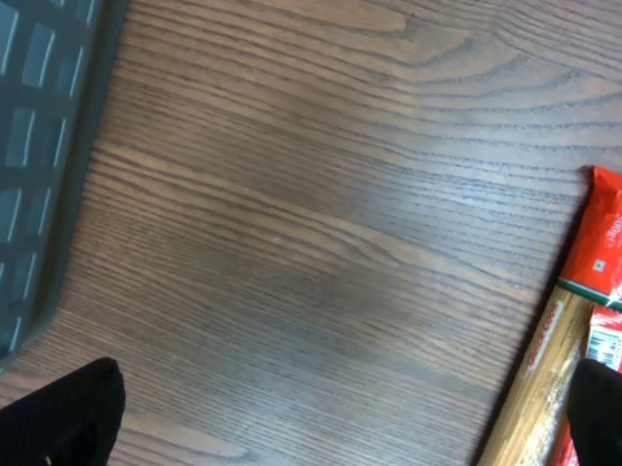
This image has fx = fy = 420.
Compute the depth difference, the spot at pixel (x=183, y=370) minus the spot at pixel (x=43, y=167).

5.9 centimeters

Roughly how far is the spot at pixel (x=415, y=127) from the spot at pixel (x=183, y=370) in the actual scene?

21.0 centimeters

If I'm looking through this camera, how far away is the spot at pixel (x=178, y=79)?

25.9 centimeters

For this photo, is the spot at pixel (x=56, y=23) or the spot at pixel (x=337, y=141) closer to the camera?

the spot at pixel (x=56, y=23)

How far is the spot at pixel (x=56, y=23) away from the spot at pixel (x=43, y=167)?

6.8 centimeters

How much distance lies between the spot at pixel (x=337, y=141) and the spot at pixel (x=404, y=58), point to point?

6.1 centimeters

